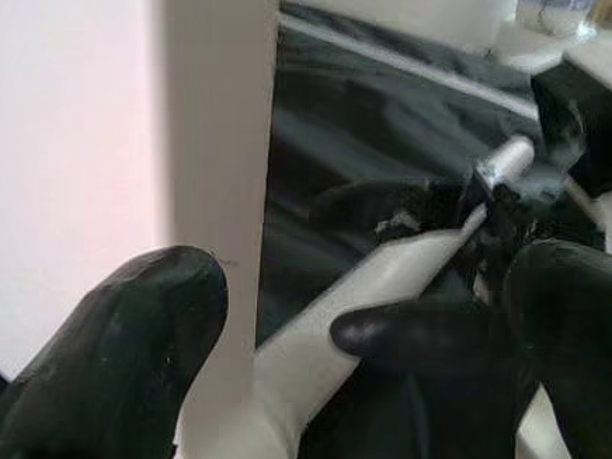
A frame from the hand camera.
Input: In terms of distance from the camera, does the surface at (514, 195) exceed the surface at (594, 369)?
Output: yes
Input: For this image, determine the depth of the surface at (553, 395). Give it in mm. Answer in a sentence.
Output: The surface at (553, 395) appears at a camera distance of 85 millimetres.
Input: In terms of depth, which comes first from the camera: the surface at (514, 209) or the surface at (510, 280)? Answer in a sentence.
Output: Of the surface at (514, 209) and the surface at (510, 280), the one in front from the camera's view is the surface at (510, 280).
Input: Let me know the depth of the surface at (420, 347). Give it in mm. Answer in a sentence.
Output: The range from the camera to the surface at (420, 347) is 208 millimetres.
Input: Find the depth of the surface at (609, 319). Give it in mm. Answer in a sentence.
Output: In this image, the depth of the surface at (609, 319) is roughly 73 millimetres.
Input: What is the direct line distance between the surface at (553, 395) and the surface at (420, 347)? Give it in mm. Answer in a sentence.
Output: The direct distance between the surface at (553, 395) and the surface at (420, 347) works out to 124 millimetres.
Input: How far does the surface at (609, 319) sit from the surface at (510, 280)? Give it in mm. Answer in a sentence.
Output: The surface at (510, 280) and the surface at (609, 319) are 31 millimetres apart.
